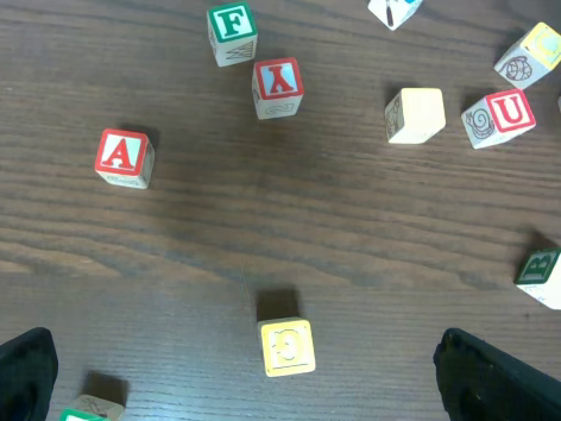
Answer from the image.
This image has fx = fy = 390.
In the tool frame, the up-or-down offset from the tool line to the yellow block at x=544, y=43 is 61 millimeters up.
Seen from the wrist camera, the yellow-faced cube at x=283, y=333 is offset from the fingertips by 25 millimeters right.
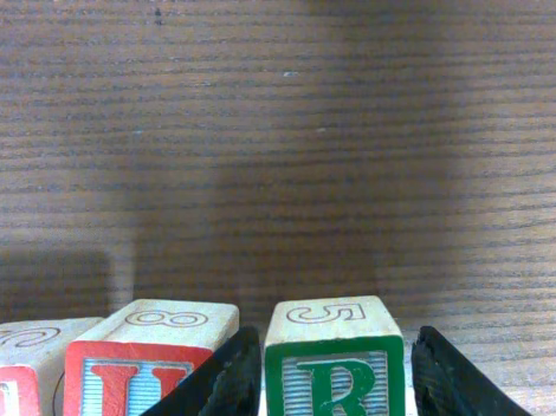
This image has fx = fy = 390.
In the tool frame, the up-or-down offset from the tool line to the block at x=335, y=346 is 12 millimeters up.
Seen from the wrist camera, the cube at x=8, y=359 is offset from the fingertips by 67 millimeters left.
